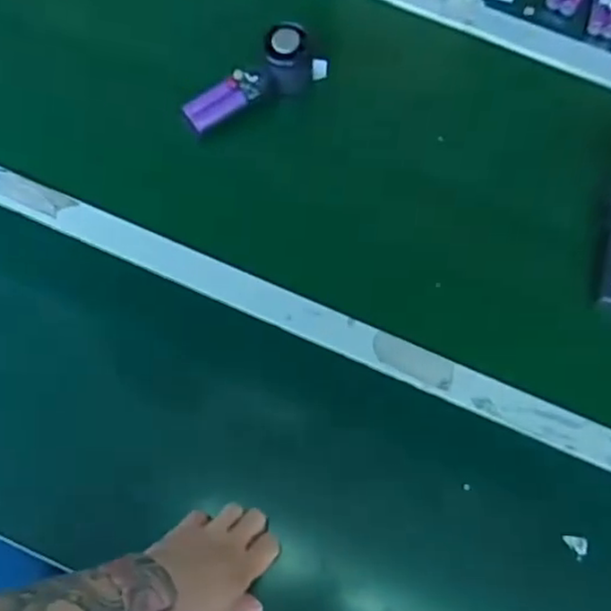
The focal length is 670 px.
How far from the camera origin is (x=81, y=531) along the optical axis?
939mm

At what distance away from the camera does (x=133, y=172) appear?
968 millimetres

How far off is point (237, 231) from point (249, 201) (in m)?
0.043

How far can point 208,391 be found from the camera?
0.988m

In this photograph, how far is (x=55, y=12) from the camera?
37.43 inches

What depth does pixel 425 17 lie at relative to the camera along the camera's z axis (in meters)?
0.887

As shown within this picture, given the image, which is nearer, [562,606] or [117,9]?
[562,606]

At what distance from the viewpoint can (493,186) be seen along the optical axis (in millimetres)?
776

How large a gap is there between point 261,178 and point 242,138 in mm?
57

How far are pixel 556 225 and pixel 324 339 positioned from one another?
276mm

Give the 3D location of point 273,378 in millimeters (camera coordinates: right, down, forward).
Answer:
(-46, 110, 963)

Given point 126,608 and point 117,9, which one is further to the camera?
point 117,9

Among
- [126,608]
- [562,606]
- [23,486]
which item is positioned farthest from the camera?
[23,486]

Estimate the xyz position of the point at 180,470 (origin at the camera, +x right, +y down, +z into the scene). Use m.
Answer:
(-0.189, 0.253, 0.989)

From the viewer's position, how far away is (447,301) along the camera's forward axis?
0.812m

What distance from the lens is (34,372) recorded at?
3.048ft

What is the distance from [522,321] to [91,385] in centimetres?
59.8

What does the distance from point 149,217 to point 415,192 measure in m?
0.370

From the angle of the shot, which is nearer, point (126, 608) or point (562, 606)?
point (126, 608)

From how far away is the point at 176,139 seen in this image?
0.957 metres

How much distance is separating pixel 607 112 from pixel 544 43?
0.145 metres

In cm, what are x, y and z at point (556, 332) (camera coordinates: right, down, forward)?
(27.4, 3.4, 73.1)

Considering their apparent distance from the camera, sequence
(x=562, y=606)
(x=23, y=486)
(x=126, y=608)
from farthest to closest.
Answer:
(x=23, y=486) → (x=562, y=606) → (x=126, y=608)
